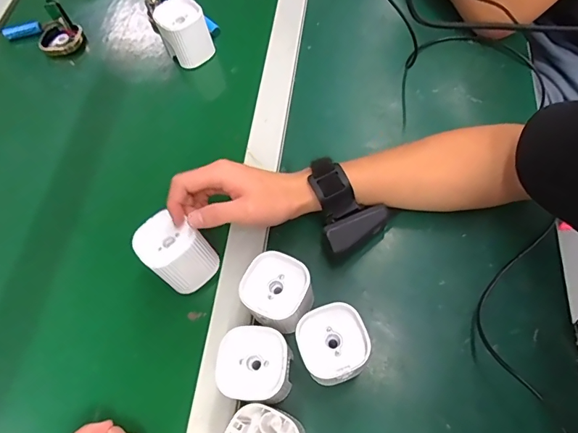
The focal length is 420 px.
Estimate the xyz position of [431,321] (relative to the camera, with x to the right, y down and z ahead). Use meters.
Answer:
(0.136, 0.100, 0.391)

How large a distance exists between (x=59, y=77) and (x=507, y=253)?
0.637 metres

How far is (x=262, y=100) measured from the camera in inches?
20.85

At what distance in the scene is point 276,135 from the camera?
1.649 ft

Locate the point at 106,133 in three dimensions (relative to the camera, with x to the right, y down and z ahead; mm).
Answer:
(-231, -106, 554)

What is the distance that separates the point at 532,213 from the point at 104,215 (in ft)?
1.497

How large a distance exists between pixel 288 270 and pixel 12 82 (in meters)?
0.523

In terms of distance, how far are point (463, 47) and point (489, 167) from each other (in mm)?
236

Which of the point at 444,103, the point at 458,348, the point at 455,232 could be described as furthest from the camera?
the point at 444,103

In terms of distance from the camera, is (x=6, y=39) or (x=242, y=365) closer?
(x=242, y=365)

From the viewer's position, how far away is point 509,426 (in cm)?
34.0

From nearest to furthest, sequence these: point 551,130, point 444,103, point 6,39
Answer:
1. point 551,130
2. point 444,103
3. point 6,39

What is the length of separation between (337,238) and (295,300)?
7.5 cm

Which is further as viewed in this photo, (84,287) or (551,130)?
(84,287)

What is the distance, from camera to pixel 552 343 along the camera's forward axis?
0.366 metres

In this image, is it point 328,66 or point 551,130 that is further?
point 328,66

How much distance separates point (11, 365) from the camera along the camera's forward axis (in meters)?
0.419

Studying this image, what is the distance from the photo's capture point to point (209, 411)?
0.375 meters

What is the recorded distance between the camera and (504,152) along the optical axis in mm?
368

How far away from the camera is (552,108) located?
0.334 meters

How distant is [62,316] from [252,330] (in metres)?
0.215

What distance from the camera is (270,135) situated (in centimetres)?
50.3

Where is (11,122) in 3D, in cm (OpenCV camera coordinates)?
(-38.5, -13.1, 61.5)
